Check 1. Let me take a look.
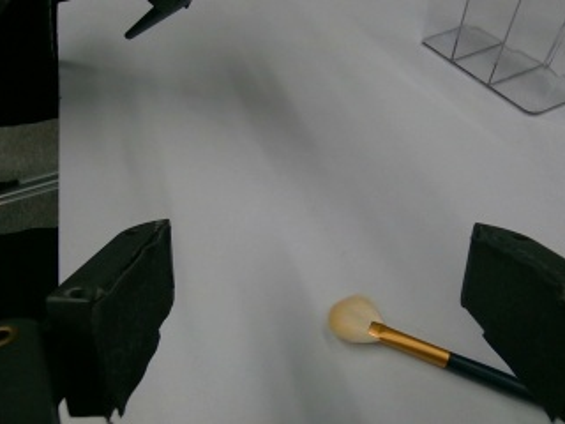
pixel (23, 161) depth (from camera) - 1116 millimeters
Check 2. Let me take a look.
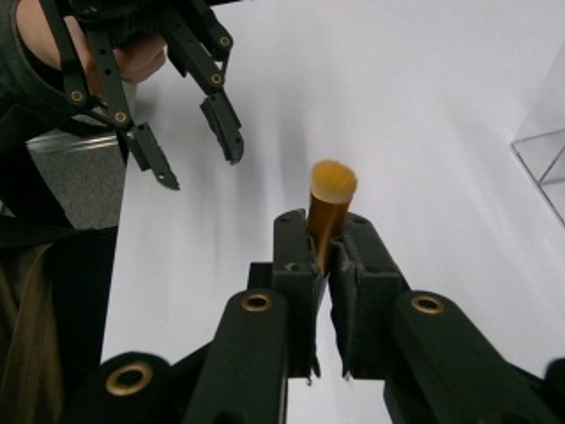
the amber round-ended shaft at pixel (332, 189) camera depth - 82 millimeters
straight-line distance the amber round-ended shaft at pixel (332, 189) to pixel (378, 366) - 38 millimeters
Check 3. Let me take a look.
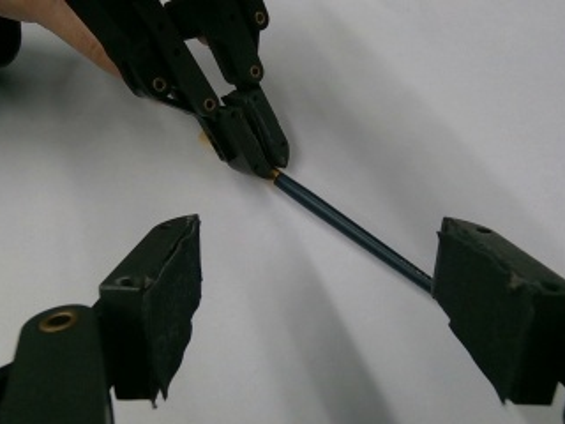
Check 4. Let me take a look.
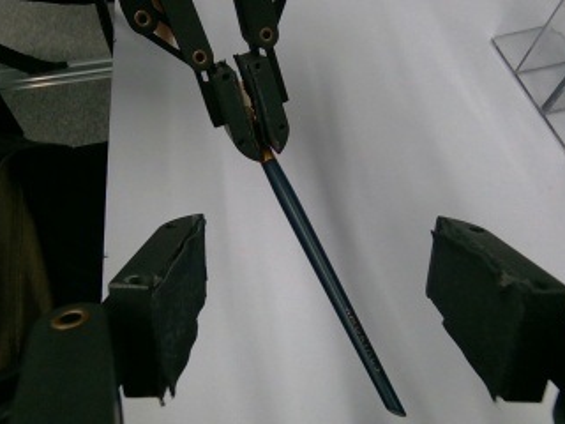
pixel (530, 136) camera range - 272 millimeters
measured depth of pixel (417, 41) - 318 millimeters
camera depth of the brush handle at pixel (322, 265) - 146 millimeters
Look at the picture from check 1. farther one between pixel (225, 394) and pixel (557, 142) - Pixel (557, 142)
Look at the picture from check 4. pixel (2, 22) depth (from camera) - 1165 millimeters
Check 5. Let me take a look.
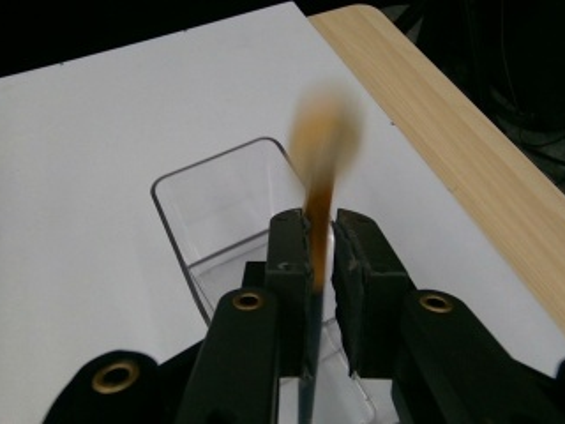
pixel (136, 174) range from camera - 299 millimeters
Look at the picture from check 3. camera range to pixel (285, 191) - 189 millimeters
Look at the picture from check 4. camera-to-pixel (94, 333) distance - 62 millimeters
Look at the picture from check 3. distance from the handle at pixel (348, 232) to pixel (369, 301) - 32 millimeters
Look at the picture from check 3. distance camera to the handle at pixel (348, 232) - 174 millimeters
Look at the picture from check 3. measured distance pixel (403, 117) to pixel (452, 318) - 142 millimeters
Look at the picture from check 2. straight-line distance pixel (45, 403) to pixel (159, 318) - 163 millimeters
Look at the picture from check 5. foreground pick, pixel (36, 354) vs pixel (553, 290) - Pixel (36, 354)
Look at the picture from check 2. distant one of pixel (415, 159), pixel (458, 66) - Pixel (458, 66)
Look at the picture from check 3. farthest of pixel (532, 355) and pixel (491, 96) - Pixel (491, 96)
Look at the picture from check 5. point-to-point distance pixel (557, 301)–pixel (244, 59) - 329 millimeters
